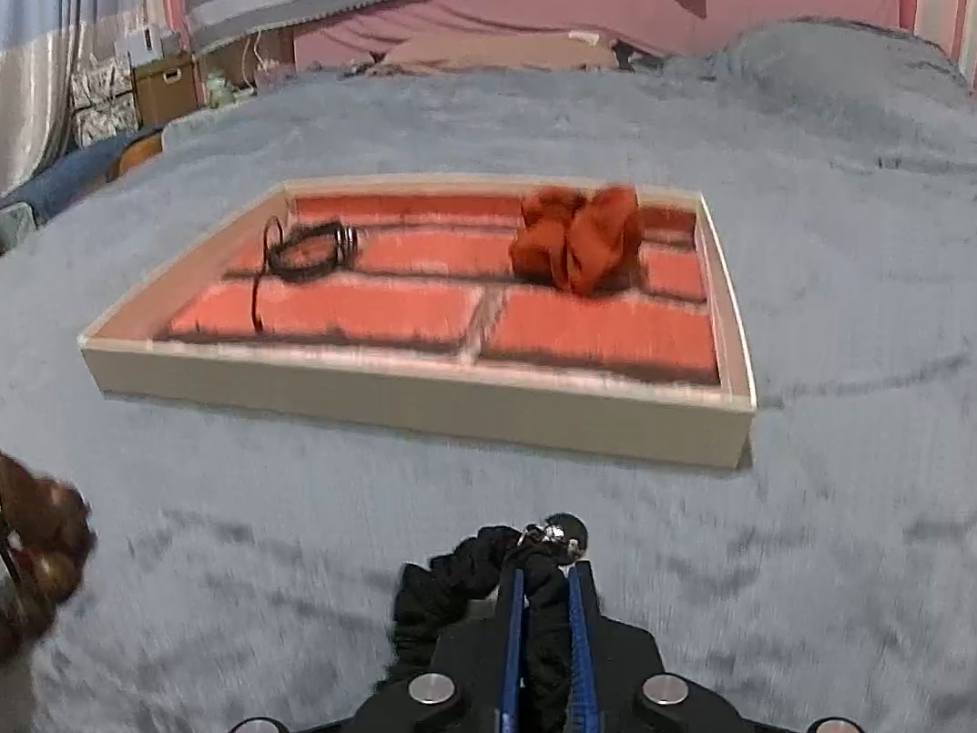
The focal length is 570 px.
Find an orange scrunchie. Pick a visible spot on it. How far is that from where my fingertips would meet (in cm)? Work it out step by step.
Where the fingertips would meet: at (542, 598), depth ≈ 12.9 cm
Orange scrunchie: at (571, 239), depth ≈ 28.8 cm
Ahead = object depth - fingertip depth = 28.8 - 12.9 = 15.9 cm
Right of the fingertips ≈ 1.7 cm
Down from the fingertips ≈ -14.5 cm
Total distance = √(ahead² + right² + down²) = √(15.9² + 1.7² + (-14.5)²) = 21.6 cm
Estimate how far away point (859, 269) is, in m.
0.349
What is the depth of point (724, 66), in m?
1.172
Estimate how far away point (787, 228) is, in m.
0.405
